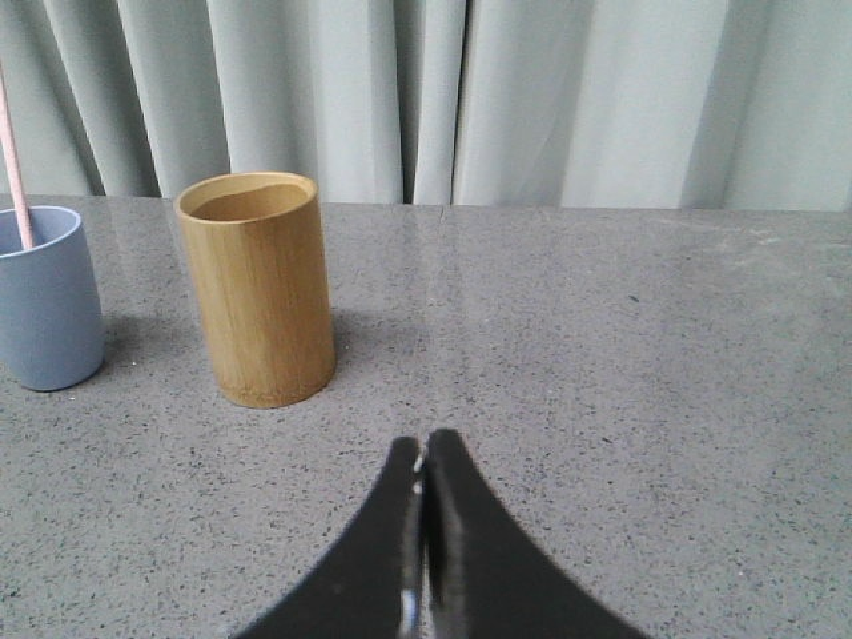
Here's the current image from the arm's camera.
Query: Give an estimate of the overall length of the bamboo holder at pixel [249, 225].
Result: roughly 5.8 inches
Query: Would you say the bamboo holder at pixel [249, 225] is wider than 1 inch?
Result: yes
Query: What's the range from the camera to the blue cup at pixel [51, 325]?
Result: roughly 15.9 inches
